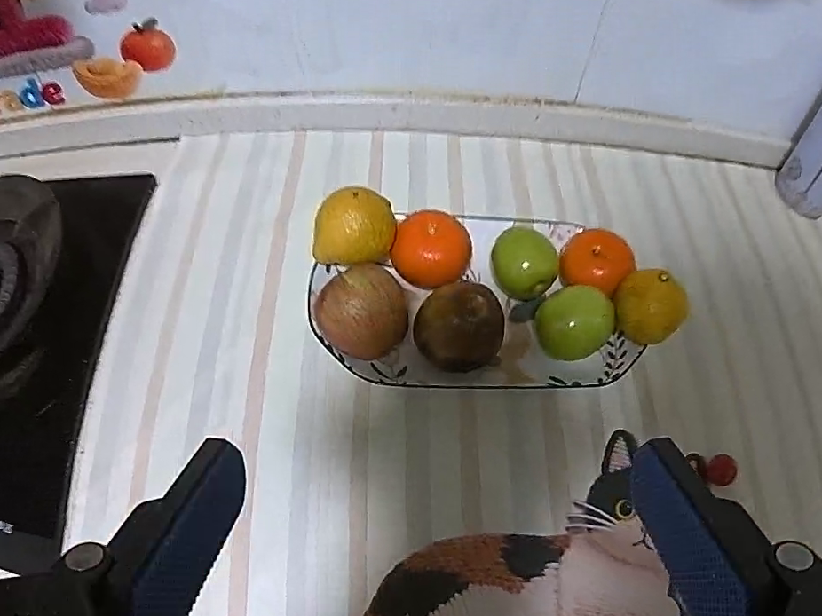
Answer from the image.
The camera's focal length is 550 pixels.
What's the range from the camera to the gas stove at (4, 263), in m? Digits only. 0.402
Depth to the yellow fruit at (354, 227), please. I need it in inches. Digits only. 15.5
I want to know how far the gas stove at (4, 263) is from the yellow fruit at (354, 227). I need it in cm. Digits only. 35.4
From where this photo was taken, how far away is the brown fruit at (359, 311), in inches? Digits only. 14.4
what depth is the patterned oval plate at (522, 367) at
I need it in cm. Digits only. 41.3
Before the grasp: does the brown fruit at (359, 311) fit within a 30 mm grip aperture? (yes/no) no
